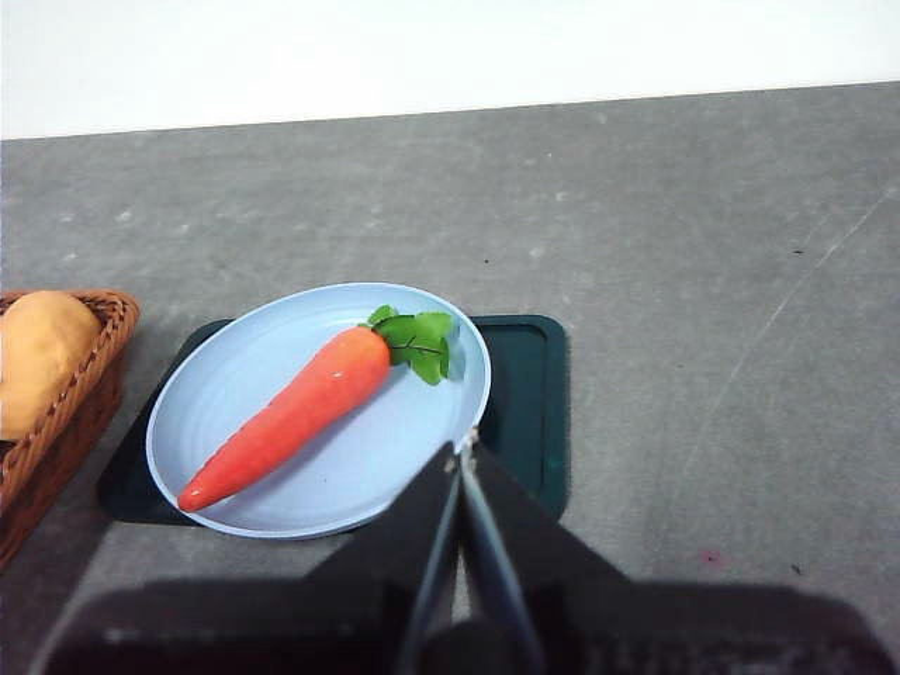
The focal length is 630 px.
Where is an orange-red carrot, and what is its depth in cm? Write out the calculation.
Location: (348, 369)
Endpoints: (209, 505), (381, 337)
Span in pixels = √((381 - 209)² + (505 - 337)²) = 240 px
Real span ≈ 12.8 cm
Depth = focal length · real span / span in pixels = 630 · 12.8 / 240 = 33.6 cm
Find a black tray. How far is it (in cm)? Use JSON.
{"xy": [523, 425], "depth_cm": 36.5}
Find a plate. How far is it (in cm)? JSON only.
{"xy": [348, 474], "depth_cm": 34.9}
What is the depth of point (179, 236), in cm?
58.2
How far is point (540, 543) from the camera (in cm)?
8.8
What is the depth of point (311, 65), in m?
0.692
